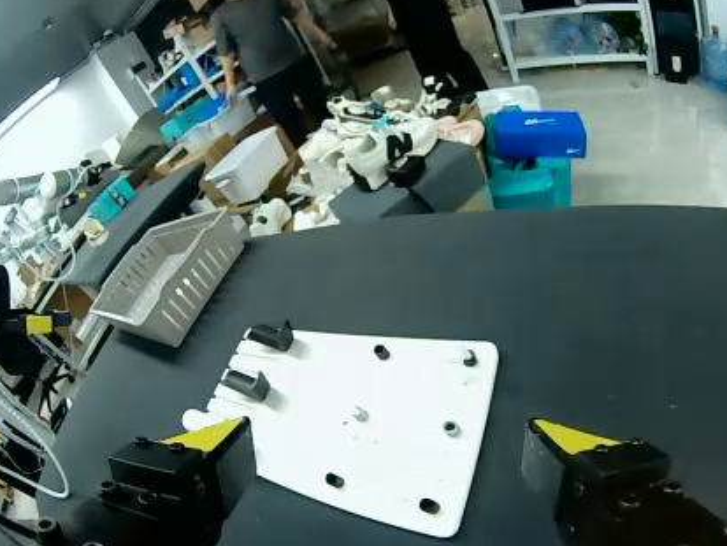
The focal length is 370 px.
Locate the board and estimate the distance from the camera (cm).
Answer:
(399,429), 27.0 cm

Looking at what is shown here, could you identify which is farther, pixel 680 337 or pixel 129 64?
pixel 129 64

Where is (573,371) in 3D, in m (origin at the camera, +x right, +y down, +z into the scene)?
(0.159, 0.074, 0.243)

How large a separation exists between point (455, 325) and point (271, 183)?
167.7 cm

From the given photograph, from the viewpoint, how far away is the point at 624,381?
215 millimetres

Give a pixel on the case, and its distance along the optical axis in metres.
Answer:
(195, 418), 0.325 metres

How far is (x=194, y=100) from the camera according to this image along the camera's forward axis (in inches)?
156.65

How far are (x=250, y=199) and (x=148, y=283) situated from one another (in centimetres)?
114.1

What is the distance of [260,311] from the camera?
47.4cm

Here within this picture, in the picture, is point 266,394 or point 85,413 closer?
point 266,394

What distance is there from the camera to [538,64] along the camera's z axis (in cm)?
239.6

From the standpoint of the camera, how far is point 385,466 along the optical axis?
25.3 centimetres

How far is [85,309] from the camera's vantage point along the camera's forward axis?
253.4 cm

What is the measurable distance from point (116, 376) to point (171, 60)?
15.312 feet

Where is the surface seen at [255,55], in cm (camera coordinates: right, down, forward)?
(-68.2, -133.7, 192.9)

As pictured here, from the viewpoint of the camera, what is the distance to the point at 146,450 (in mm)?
68

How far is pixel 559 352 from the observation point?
0.26 meters

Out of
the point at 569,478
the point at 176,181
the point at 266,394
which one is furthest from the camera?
the point at 176,181

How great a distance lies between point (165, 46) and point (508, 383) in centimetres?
554.0
